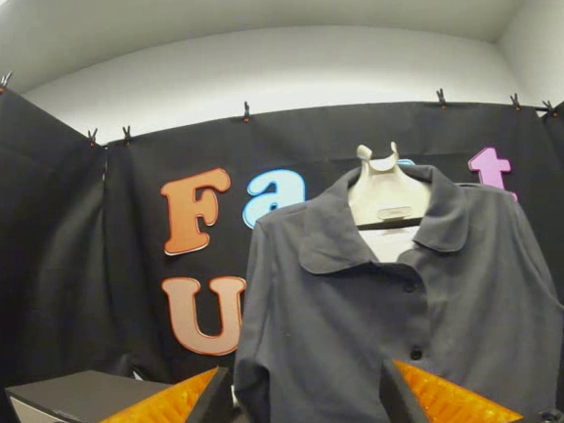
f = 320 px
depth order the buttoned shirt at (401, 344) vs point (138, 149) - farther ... Point (138, 149)
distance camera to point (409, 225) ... 17 in
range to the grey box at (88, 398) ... 18 in
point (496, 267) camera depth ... 14 in
